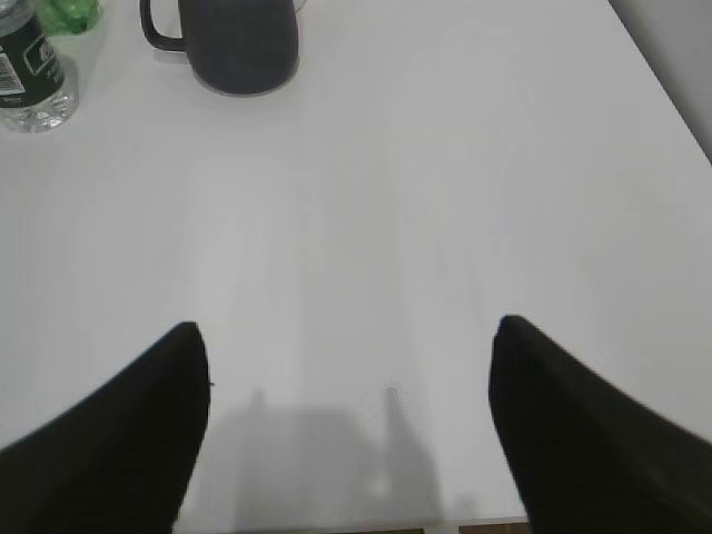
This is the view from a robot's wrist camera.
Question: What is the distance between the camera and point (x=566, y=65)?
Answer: roughly 465 mm

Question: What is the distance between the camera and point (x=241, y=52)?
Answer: roughly 394 mm

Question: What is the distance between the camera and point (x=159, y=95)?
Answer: roughly 428 mm

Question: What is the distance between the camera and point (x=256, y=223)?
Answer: roughly 358 mm

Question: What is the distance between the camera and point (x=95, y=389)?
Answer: roughly 291 mm

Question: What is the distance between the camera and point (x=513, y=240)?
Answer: roughly 358 mm

